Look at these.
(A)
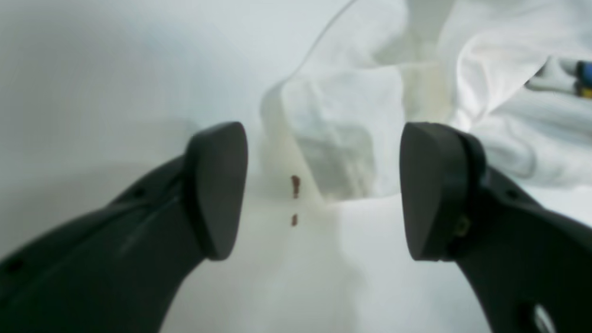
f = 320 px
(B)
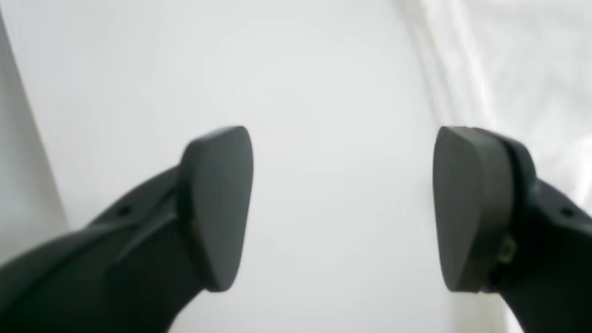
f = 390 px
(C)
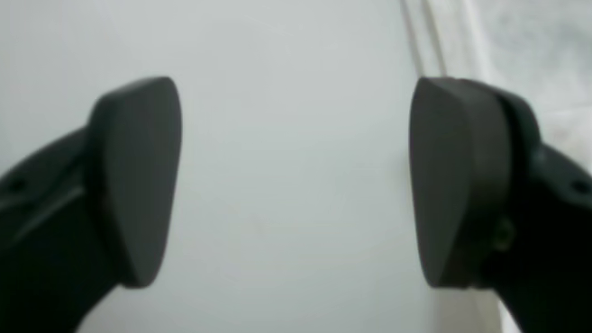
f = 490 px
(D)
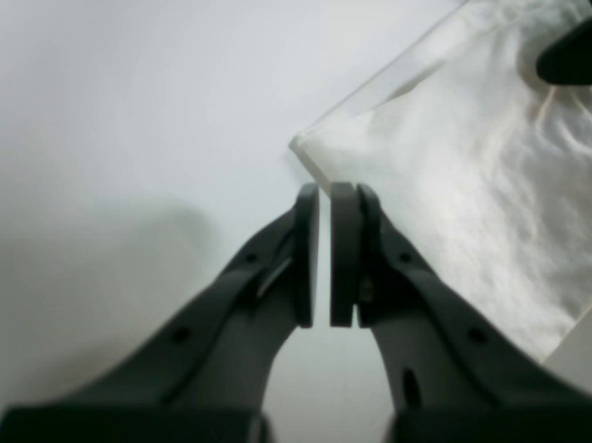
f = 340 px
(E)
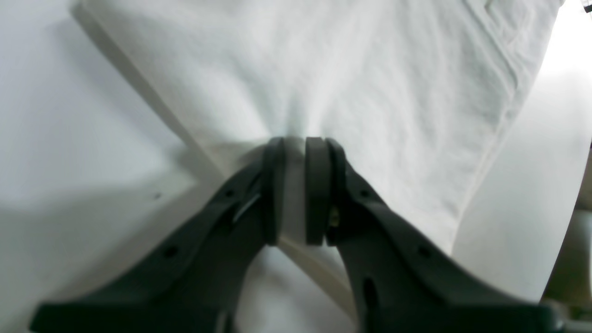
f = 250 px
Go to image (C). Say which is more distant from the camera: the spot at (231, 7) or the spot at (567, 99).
The spot at (231, 7)
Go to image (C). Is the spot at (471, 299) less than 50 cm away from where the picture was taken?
Yes
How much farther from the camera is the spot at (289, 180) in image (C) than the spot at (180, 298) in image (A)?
12.8 cm
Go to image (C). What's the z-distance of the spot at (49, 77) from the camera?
29.7 cm
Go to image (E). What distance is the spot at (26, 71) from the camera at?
8.3 cm
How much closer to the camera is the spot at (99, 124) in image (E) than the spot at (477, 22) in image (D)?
14.9 cm
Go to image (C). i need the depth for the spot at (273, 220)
26.8 cm
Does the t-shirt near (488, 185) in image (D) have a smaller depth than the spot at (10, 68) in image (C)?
Yes
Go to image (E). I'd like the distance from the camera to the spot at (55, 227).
8.5 cm
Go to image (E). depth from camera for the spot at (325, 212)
9.3 cm
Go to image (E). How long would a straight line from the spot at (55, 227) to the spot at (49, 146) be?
2.8 cm
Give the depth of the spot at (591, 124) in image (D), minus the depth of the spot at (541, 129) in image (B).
3.6 cm
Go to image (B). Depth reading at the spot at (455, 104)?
21.0 cm
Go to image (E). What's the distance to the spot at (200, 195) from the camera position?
10.5 cm
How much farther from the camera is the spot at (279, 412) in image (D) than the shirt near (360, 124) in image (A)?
3.5 cm
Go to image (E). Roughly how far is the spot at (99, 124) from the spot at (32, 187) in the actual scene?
2.9 cm
